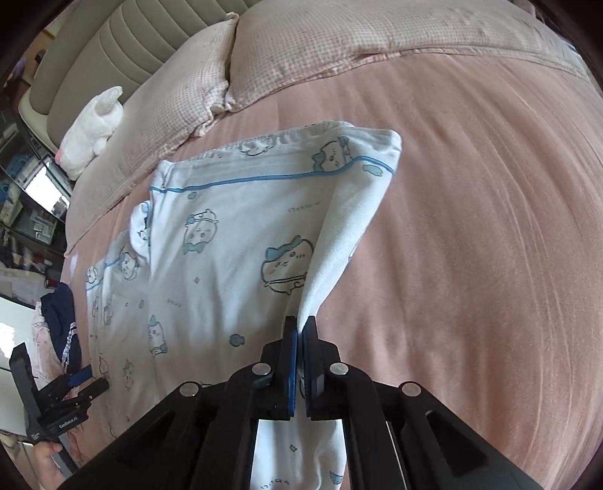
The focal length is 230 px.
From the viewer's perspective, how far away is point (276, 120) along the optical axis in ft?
0.595

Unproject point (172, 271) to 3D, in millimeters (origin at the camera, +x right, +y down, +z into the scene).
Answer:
(-100, 9, 163)

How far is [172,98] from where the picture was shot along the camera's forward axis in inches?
8.16

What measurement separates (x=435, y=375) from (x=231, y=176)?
185mm

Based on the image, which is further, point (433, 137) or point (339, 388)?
point (433, 137)

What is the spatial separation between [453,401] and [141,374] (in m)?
0.226

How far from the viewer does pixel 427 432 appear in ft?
0.142

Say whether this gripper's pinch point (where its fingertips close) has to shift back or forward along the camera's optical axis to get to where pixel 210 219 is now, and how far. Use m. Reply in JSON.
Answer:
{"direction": "forward", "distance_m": 0.031}

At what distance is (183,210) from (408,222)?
6.75 inches

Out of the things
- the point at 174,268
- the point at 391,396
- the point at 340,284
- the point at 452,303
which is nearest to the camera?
the point at 391,396

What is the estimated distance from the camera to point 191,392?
63mm

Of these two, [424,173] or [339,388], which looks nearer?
[339,388]

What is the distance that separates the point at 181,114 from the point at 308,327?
267mm

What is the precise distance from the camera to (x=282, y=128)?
0.174m

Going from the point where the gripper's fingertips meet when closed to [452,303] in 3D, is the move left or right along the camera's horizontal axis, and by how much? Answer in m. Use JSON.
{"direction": "right", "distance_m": 0.071}

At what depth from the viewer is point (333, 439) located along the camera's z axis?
88mm

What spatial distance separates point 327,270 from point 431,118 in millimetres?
133

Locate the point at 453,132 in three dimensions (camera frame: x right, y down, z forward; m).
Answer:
(0.103, -0.086, 0.114)

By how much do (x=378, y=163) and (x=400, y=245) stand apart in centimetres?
5.0

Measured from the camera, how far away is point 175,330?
0.145 meters

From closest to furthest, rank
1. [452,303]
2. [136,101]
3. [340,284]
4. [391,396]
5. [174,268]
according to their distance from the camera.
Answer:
[391,396] → [452,303] → [340,284] → [174,268] → [136,101]

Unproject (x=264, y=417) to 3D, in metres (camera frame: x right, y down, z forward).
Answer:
(-0.012, 0.051, 0.063)

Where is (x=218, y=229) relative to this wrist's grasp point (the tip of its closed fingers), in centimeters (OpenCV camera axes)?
(-5.8, -5.8, 2.5)

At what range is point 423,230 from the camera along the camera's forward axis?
109 mm

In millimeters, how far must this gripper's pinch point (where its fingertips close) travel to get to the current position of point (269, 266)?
39

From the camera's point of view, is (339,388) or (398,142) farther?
(398,142)

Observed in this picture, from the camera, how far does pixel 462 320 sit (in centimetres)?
8.8
